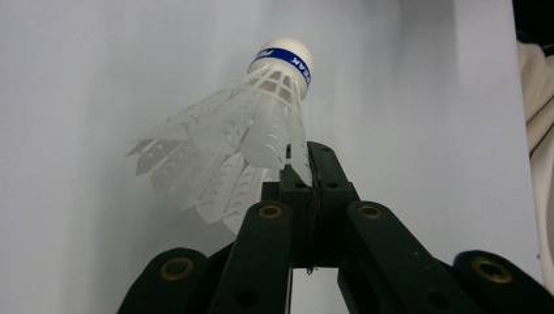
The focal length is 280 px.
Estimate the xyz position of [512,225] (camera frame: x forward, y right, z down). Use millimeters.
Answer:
(179, 150, 43)

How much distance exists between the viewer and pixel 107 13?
182 mm

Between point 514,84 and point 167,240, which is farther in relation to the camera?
point 514,84

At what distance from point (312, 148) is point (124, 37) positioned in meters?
0.148

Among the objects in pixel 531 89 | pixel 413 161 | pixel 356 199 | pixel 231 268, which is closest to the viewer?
pixel 231 268

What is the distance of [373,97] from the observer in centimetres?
18.4

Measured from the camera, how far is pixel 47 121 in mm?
169

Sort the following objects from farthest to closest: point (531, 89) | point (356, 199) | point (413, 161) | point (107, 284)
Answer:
point (531, 89)
point (413, 161)
point (107, 284)
point (356, 199)

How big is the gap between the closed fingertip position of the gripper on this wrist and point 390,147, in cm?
9.2

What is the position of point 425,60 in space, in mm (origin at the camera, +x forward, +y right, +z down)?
(190, 100, -65)

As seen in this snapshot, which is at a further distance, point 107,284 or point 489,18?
point 489,18

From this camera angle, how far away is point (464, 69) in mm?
191

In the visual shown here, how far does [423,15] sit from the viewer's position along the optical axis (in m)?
0.195

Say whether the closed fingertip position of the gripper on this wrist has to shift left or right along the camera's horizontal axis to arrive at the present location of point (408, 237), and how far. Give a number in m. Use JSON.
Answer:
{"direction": "right", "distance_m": 0.021}

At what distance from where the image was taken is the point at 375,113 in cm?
18.3

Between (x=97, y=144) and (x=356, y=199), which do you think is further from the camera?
(x=97, y=144)

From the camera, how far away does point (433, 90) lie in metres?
0.187

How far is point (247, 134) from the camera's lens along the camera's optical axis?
0.094 m

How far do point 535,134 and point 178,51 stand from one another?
0.968ft

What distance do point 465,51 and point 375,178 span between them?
4.34 inches

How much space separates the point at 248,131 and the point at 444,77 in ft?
0.529

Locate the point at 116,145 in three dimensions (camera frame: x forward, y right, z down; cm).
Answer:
(17.0, -9.6, -0.7)

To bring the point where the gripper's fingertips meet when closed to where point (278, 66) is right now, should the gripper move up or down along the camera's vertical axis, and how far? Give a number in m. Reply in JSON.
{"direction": "up", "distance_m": 0.038}

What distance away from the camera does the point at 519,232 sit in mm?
179

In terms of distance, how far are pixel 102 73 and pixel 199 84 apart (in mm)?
60

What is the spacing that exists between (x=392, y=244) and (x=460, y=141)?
156 millimetres

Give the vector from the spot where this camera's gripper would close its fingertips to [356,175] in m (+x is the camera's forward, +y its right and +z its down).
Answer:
(0.063, 0.039, 0.004)
